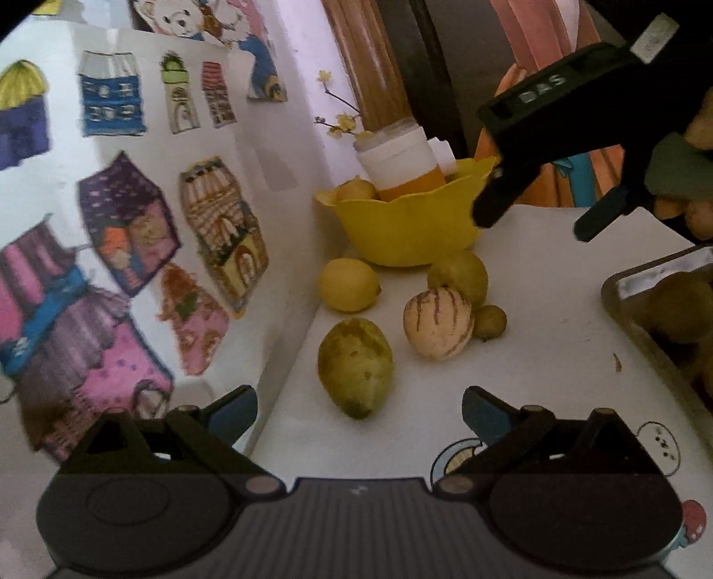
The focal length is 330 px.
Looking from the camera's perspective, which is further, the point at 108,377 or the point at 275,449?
the point at 275,449

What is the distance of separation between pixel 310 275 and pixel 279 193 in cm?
9.2

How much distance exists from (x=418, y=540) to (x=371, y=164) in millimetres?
345

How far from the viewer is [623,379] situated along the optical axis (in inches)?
6.49

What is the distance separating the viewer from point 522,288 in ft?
0.935

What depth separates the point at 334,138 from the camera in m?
0.413

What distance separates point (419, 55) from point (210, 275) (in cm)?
63.1

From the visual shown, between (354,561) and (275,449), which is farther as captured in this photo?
(275,449)

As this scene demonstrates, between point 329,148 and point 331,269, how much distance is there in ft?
0.717

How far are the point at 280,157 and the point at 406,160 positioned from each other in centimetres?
13.0

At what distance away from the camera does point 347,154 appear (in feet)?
1.417

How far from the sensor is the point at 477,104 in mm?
554

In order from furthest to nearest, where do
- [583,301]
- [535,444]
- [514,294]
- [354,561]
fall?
[514,294] → [583,301] → [535,444] → [354,561]

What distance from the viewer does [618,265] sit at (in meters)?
0.267

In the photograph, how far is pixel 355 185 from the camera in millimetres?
369

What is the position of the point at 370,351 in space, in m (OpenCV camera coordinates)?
(0.007, 0.026, 0.205)

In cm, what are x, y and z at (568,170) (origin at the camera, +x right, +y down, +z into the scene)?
(46.7, -30.9, 58.0)

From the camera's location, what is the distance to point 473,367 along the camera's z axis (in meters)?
0.224

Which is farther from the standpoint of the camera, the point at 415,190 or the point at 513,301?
the point at 415,190

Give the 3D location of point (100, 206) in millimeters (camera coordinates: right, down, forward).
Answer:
(-118, -47, 111)

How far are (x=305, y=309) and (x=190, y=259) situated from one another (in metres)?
0.159

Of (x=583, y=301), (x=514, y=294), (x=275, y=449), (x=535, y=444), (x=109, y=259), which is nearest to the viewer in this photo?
(x=535, y=444)

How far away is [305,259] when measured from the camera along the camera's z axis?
335 mm
